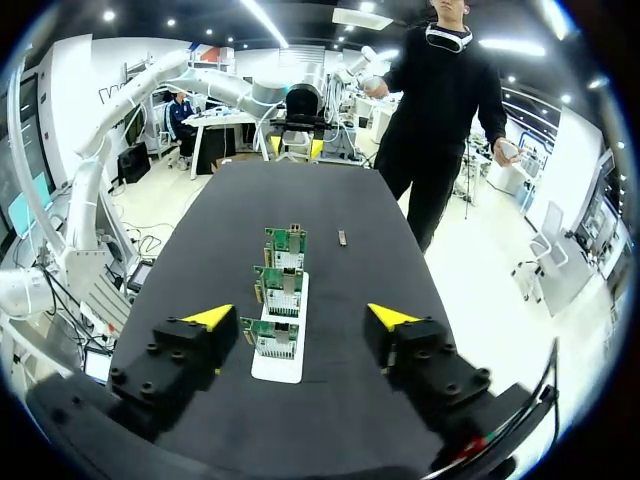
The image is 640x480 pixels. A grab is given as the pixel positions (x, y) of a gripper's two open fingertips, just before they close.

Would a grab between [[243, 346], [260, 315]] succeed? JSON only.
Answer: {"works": true}

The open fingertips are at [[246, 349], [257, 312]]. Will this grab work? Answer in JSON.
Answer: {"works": true}

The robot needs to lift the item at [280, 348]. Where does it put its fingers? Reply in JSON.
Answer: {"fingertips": [[237, 330], [306, 336]]}

